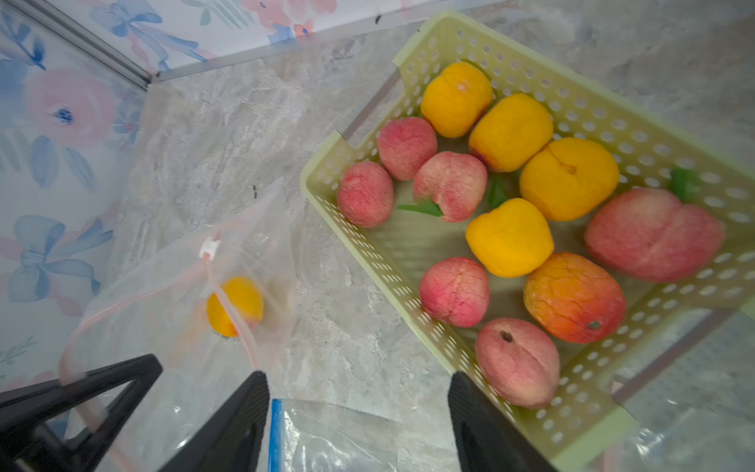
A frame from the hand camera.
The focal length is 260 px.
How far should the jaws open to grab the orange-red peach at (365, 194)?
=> Roughly 5.9 centimeters.
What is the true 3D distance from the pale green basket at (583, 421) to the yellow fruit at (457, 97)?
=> Around 26.1 centimeters, point to point.
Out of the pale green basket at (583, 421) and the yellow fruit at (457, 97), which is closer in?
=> The nearer one is the pale green basket.
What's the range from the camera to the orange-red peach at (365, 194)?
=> 27.7 centimeters.
